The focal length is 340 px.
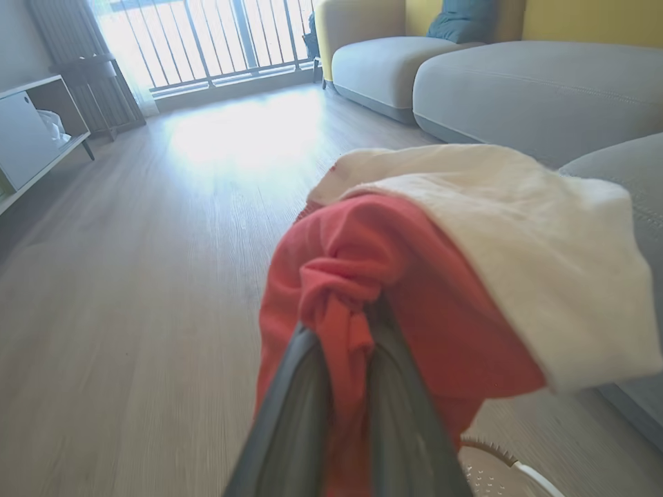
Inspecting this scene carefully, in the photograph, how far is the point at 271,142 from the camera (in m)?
1.85

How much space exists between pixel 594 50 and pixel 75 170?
2560mm

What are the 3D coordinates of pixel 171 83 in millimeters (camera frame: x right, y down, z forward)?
(-1441, -1494, 3095)

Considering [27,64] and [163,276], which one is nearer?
[163,276]

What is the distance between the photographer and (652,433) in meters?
0.40

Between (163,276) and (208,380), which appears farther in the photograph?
(163,276)

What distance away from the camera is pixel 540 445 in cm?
48.5

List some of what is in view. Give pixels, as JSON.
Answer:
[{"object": "red fabric", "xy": [436, 303]}, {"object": "white cloth", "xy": [539, 256]}]

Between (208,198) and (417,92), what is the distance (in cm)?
100.2

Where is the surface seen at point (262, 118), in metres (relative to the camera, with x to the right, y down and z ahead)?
(-0.468, -0.881, 2.308)

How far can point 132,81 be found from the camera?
105.69 inches

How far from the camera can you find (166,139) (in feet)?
7.39

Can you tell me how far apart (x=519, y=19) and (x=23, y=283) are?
2194 millimetres

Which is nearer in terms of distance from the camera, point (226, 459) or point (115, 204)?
point (226, 459)

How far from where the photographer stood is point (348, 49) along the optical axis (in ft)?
6.98

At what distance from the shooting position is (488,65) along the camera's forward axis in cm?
108.3

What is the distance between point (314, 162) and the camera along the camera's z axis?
151.8cm

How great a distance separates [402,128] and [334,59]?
1.01m
